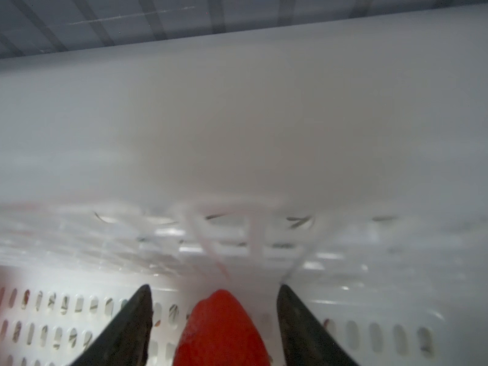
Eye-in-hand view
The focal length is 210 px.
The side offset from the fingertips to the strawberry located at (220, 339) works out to 1 millimetre to the right.
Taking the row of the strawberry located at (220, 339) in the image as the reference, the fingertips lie above it.
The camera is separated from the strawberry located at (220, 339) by 78 millimetres.
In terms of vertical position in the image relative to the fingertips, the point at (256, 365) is further down.
